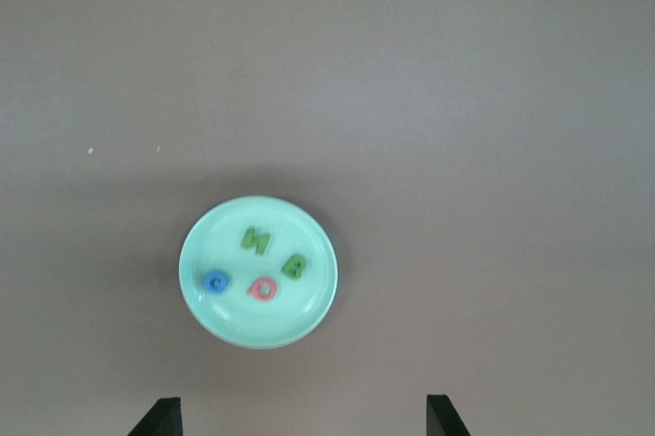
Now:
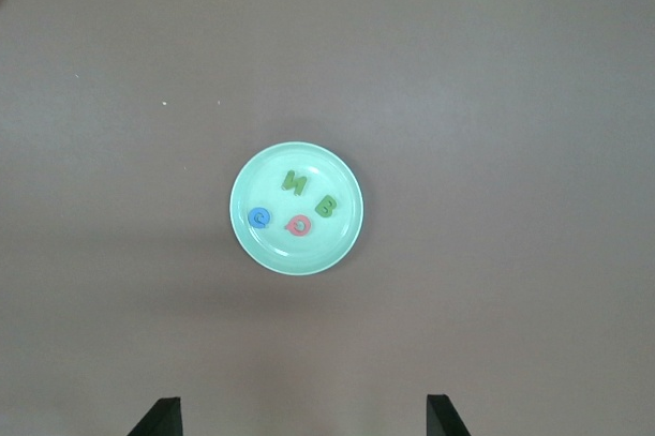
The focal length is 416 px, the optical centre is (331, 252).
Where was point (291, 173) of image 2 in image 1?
[250, 229]
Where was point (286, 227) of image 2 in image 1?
[249, 292]
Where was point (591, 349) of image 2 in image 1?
[593, 404]
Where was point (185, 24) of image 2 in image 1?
[108, 53]
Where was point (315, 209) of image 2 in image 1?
[282, 270]
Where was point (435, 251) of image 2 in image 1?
[422, 310]
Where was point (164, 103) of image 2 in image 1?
[90, 151]
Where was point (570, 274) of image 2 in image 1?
[572, 327]
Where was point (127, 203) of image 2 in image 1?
[54, 270]
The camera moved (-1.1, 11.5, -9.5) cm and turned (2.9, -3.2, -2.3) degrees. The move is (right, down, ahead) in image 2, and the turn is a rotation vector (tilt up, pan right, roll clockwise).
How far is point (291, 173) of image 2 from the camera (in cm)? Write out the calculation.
Match in image 1: (250, 229)
Lens distortion: small
With the camera's turn undone = (250, 229) rotated by (-2.9, 3.2, 2.3) degrees = (275, 247)
Disparity in y = 247 − 173 = 74 px
Pixels from centre = 247 − 252 = -5 px
Depth = (focal length × move down − pixels from centre × move ahead) / disparity = (416 × 11.5 − (-5) × (-9.5)) / 74 = (4784 − 47.5) / 74 = 4736.5 / 74 = 64.0 cm
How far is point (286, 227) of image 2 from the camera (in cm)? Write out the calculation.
Match in image 1: (249, 292)
Lens distortion: small
With the camera's turn undone = (249, 292) rotated by (-2.9, 3.2, 2.3) degrees = (271, 310)
Disparity in y = 310 − 227 = 83 px
Pixels from centre = 310 − 252 = 58 px
Depth = (focal length × move down − pixels from centre × move ahead) / disparity = (416 × 11.5 − 58 × (-9.5)) / 83 = (4784 − (-551)) / 83 = 5335 / 83 = 64.3 cm
